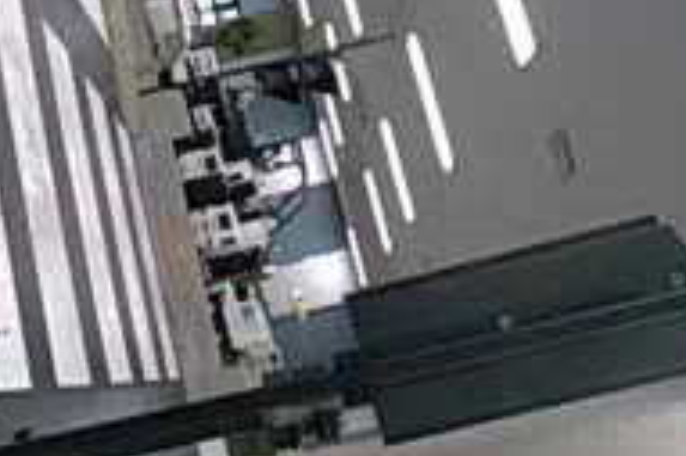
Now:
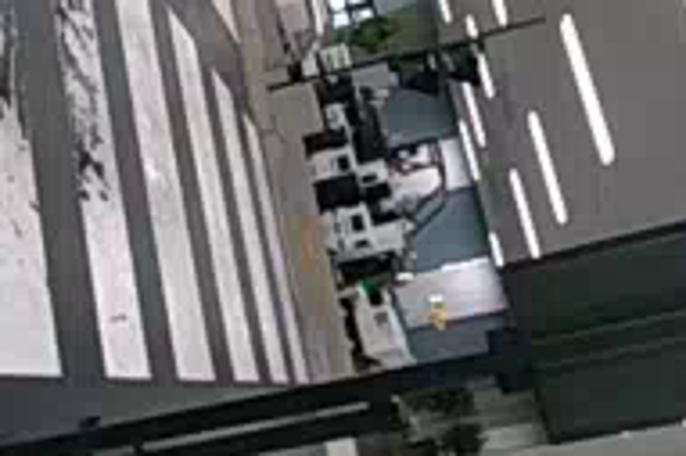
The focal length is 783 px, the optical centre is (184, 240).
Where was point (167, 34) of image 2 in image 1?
[42, 48]
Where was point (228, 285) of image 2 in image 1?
[103, 290]
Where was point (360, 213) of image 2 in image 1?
[227, 212]
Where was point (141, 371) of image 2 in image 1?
[24, 382]
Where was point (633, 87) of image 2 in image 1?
[468, 104]
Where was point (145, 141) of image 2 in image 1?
[23, 156]
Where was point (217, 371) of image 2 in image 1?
[94, 375]
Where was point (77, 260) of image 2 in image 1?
out of view
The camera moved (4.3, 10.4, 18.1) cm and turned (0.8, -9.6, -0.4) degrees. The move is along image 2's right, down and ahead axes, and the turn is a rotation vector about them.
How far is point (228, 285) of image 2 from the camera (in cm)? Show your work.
Match in image 1: (103, 290)
Lens distortion: small
Corrected for the turn = (103, 290) rotated by (-0.8, 9.6, 0.4) degrees = (234, 301)
Disparity in y = 301 - 285 = 16 px
Pixels from centre = 301 - 240 = 61 px
Depth = (focal length × move down - pixels from centre × move ahead) / disparity = (783 × 10.4 - 61 × 18.1) / 16 = (8143.2 - 1104.1) / 16 = 7039.1 / 16 = 439.9 cm
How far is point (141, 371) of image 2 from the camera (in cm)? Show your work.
Match in image 1: (24, 382)
Lens distortion: small
Corrected for the turn = (24, 382) rotated by (-0.8, 9.6, 0.4) degrees = (156, 390)
Disparity in y = 390 - 371 = 19 px
Pixels from centre = 390 - 240 = 150 px
Depth = (focal length × move down - pixels from centre × move ahead) / disparity = (783 × 10.4 - 150 × 18.1) / 19 = (8143.2 - 2715) / 19 = 5428.2 / 19 = 285.7 cm
